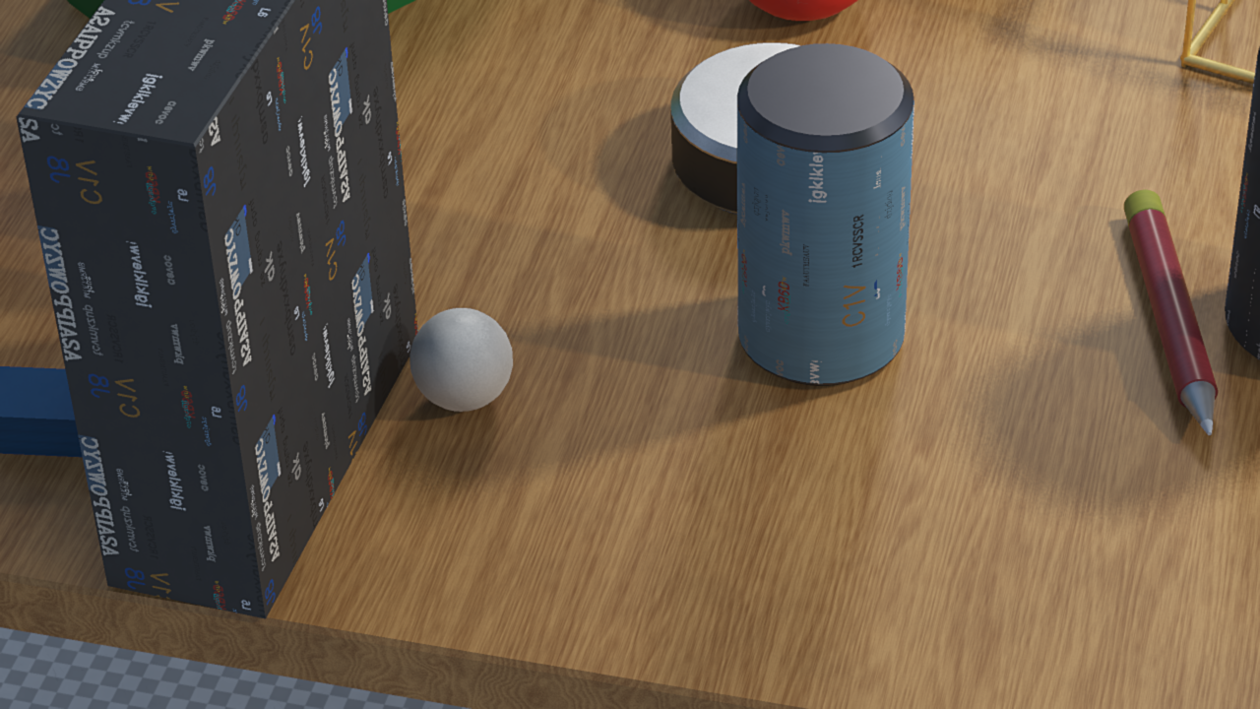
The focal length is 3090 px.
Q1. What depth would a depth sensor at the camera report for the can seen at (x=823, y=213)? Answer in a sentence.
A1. Along the camera's viewing axis, the can seen at (x=823, y=213) is 114.4 cm out.

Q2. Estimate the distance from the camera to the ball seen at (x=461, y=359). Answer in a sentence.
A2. Looking through the camera, the ball seen at (x=461, y=359) is about 117.3 cm away.

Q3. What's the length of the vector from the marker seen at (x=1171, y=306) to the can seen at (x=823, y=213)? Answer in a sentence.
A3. The distance of the marker seen at (x=1171, y=306) from the can seen at (x=823, y=213) is about 16.0 cm.

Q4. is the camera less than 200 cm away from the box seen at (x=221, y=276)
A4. Yep.

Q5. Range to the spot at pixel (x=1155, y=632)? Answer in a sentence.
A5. From where the picture was taken, the spot at pixel (x=1155, y=632) is about 110.0 cm away.

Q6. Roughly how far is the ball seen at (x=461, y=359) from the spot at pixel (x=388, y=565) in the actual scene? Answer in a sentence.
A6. The direct distance between the ball seen at (x=461, y=359) and the spot at pixel (x=388, y=565) works out to 8.8 cm.

